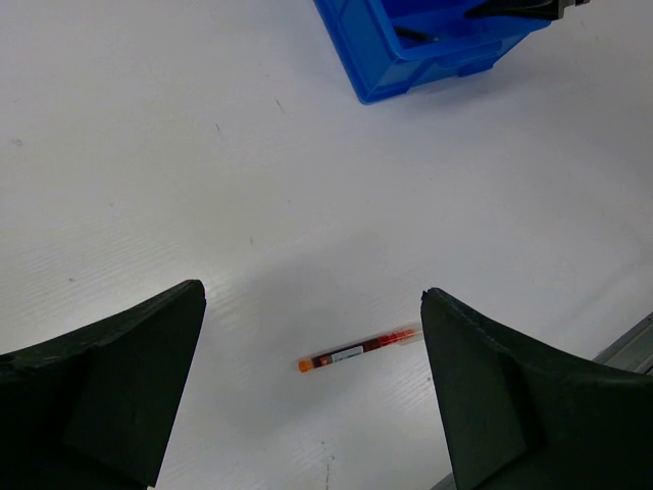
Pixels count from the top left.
Relative to the camera, pixel column 648, row 360 sits at a depth of 0.471 m.
Measured from the camera, the farther of pixel column 534, row 470 and pixel column 101, row 276 is pixel column 101, row 276.
In this photo, of pixel column 275, row 250 and pixel column 528, row 443, the more distant one is pixel column 275, row 250.
From where the picture was taken, pixel column 2, row 274 is about 0.287 m away.
The vector from pixel column 534, row 470 to pixel column 648, row 360 has a length of 0.537 m.
The camera depth at pixel column 283, row 409 is 0.330 m.
The 3D distance between pixel column 2, row 274 and pixel column 101, row 276 comes to 0.064 m.
